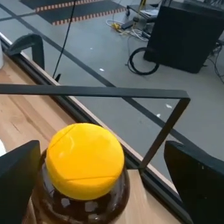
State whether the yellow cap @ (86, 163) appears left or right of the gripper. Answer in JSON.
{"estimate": "left"}
